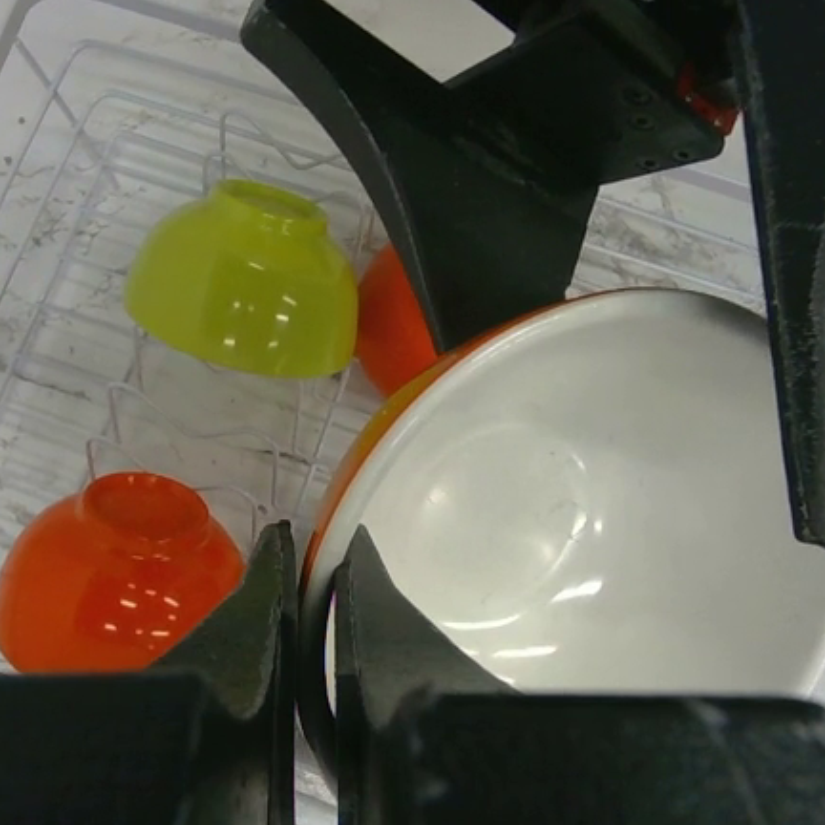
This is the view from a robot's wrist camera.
| lens-to-lime-green bowl distance | 30.6 centimetres |
| the lime-green bowl grasp width | 9.5 centimetres |
